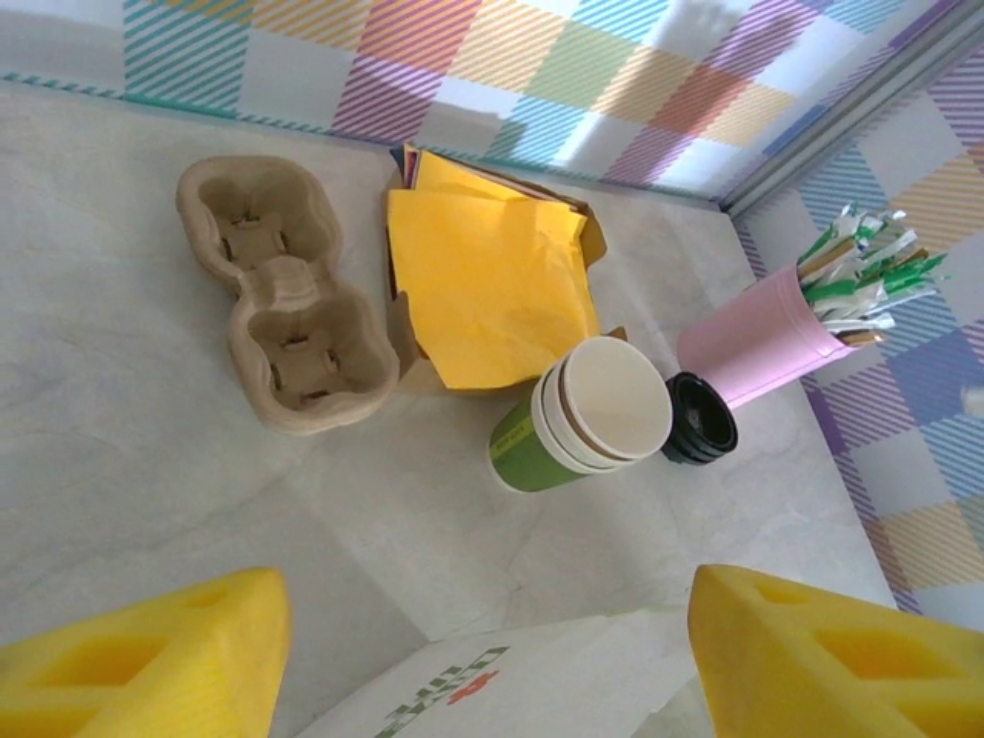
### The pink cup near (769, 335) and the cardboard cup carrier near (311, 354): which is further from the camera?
pink cup

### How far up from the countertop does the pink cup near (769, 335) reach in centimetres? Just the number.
14.7

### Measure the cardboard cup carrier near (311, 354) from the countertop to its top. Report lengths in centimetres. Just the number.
6.4

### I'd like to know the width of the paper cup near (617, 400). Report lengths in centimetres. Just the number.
8.5

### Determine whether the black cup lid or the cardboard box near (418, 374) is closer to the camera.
cardboard box

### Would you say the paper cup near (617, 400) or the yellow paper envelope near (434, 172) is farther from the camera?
yellow paper envelope

